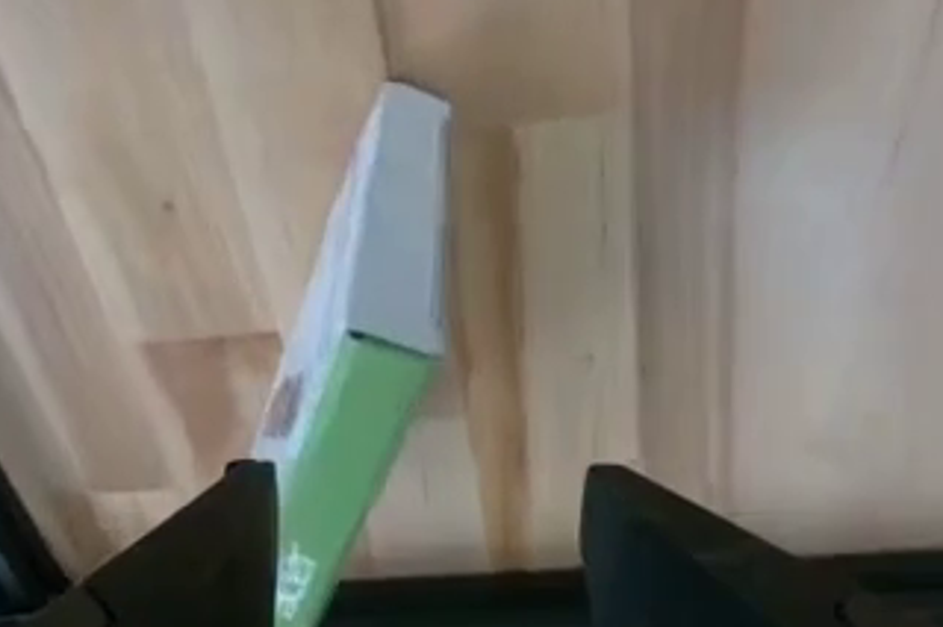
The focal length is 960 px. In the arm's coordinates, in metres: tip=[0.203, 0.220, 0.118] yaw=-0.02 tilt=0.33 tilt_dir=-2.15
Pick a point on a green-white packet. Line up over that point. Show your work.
Green-white packet: at (360, 345)
Going straight down, the gripper lands at: (462, 328)
Gap right in the image ≈ -0.013 m
Gap up in the image ≈ 0.003 m
Image right, in the arm's axes = (cos(yaw), sin(yaw)) = (cos(-0.02), sin(-0.02)) = (1.000, -0.020)
Image up, in the arm's axes = (-sin(yaw), cos(yaw)) = (0.020, 1.000)
Move = gap right × image right + gap up × image up = -0.013 × (1.000, -0.020) + 0.003 × (0.020, 1.000) = (-0.013, 0.003) m
Goal = tip + move = (0.203, 0.220) + (-0.013, 0.003) = (0.190, 0.223) m
Length of the move = √((-0.013)² + 0.003²) = 0.013 m
Lined up already (within 0.02 m)? 0.013 < 0.02, so yes
